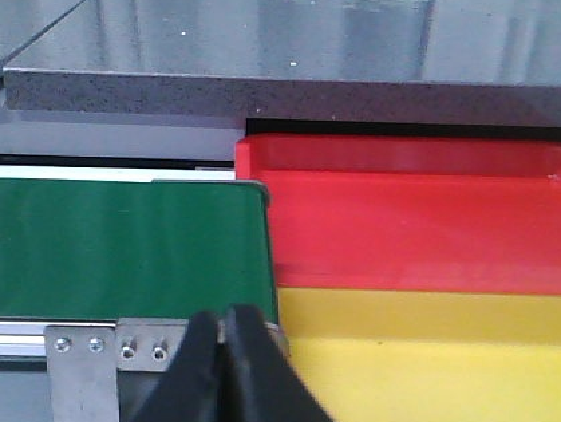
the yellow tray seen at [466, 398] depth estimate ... 37.6cm.
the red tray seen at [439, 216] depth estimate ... 56.5cm.
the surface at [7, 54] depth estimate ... 59.9cm.
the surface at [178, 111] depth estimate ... 58.7cm.
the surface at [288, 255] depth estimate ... 49.4cm.
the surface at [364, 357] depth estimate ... 39.9cm.
